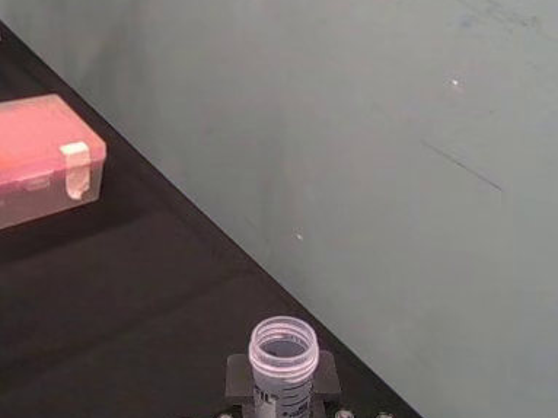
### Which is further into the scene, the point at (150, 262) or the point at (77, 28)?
the point at (77, 28)

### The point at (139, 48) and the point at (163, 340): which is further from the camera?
the point at (139, 48)

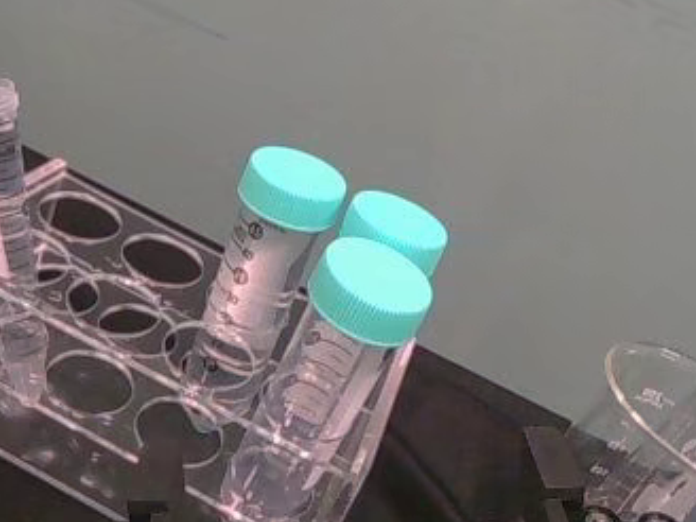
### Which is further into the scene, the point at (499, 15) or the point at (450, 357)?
the point at (450, 357)

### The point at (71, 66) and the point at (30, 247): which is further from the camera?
the point at (71, 66)

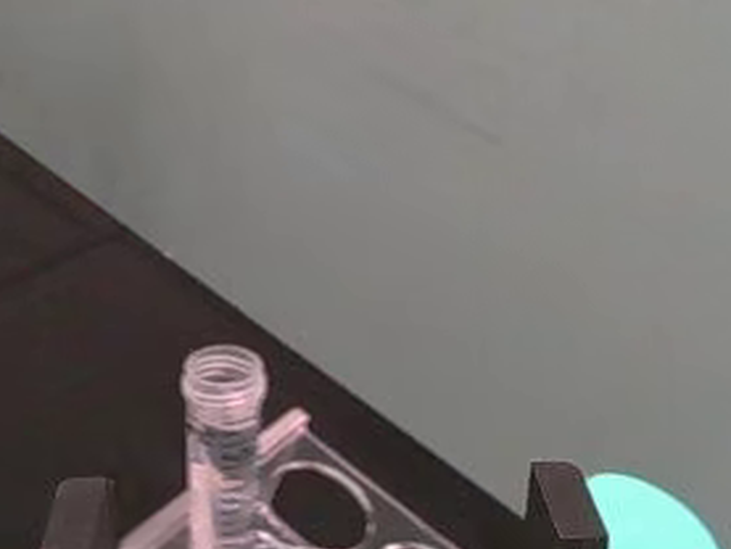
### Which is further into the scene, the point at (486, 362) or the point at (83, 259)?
the point at (486, 362)

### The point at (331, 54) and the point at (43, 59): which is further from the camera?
the point at (43, 59)

